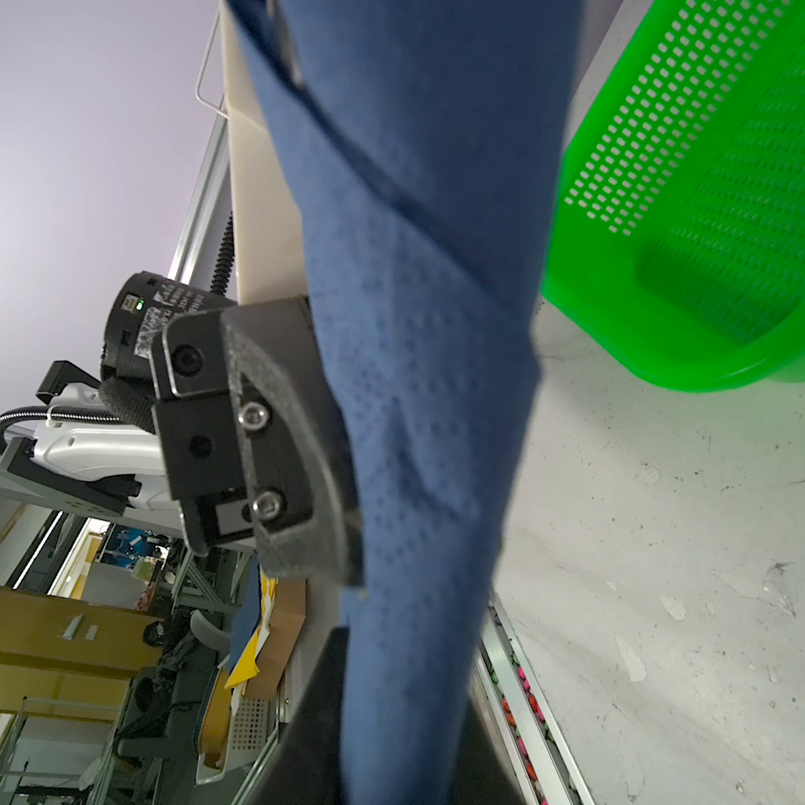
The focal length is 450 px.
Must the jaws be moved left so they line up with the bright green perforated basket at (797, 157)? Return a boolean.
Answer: false
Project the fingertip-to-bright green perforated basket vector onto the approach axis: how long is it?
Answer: approx. 28cm
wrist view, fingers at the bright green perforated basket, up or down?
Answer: up
